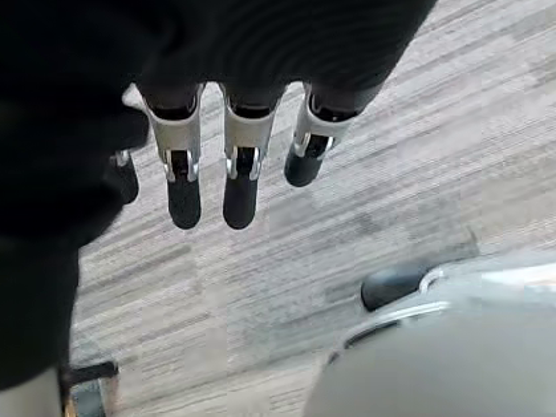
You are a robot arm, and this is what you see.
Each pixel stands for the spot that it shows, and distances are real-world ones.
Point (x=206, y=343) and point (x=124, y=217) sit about 24.6 cm from each other.
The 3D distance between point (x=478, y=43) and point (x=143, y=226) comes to 52.6 cm.
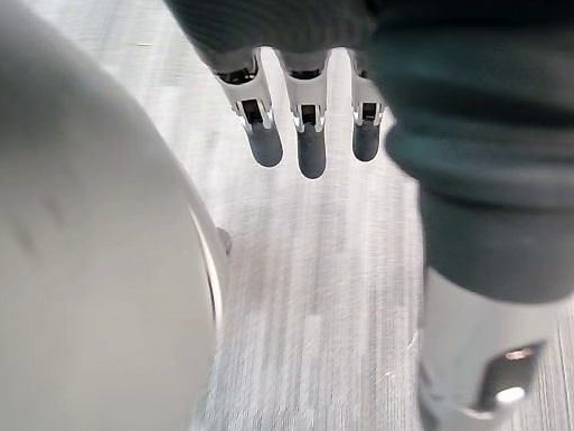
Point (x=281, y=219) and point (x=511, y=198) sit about 55.0 cm from each other.
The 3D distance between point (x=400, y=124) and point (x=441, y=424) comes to 11.1 cm.
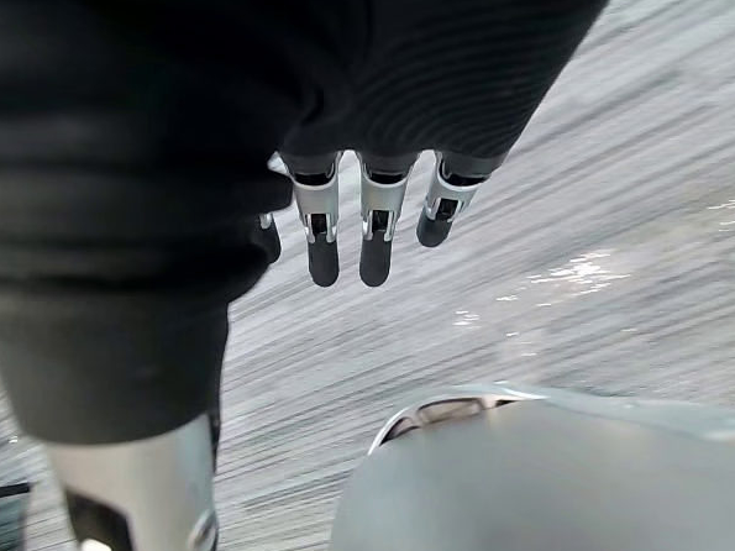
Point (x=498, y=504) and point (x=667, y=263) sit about 46.4 cm from each other.
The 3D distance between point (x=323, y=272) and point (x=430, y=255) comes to 45.6 cm.
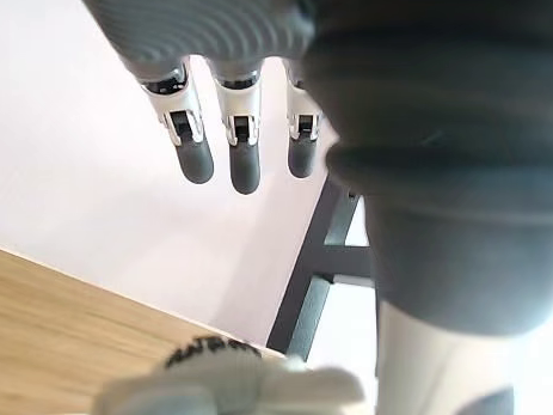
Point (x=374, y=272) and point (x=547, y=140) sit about 3.1 cm from each other.
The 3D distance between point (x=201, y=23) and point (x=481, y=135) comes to 5.3 cm.
